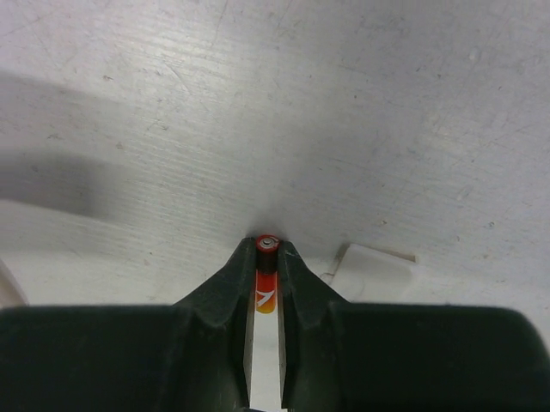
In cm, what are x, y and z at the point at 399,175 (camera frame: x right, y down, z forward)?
(4.6, -1.1, 12.4)

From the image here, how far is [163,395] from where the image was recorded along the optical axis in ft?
0.100

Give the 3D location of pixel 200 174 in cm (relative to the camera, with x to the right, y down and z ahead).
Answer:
(-2.8, -1.2, 13.0)

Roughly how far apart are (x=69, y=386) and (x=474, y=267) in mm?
161

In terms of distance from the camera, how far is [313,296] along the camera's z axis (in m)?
0.084

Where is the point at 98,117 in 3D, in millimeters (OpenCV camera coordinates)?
(-61, -31, 118)

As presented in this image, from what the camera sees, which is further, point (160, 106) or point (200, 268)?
point (200, 268)

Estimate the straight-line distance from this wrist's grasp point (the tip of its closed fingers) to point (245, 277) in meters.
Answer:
0.051

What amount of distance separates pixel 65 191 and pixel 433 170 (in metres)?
0.145

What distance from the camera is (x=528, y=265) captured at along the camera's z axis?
0.146 metres

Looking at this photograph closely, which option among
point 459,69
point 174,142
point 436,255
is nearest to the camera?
point 459,69

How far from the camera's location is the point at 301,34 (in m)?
0.098

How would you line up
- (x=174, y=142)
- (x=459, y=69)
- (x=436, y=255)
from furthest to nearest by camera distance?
(x=436, y=255) > (x=174, y=142) > (x=459, y=69)

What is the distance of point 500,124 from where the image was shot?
11.0cm

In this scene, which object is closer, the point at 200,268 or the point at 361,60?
the point at 361,60

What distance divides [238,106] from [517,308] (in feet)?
0.536

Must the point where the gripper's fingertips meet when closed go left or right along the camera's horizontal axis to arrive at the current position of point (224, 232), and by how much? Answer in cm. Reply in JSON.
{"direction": "left", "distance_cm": 1.8}

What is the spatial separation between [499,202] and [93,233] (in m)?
0.170

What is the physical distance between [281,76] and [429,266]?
105 mm

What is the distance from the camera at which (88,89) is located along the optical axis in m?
0.112

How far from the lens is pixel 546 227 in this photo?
5.24 inches

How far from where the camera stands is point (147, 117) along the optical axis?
117 millimetres

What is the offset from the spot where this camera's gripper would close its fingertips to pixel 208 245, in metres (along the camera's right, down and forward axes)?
(-0.026, 0.000, 0.003)

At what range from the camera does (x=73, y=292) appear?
180 millimetres

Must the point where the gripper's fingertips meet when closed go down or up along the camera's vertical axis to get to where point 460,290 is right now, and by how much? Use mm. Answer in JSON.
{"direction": "down", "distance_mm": 22}

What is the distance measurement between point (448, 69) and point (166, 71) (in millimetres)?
87

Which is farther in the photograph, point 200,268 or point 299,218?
point 200,268
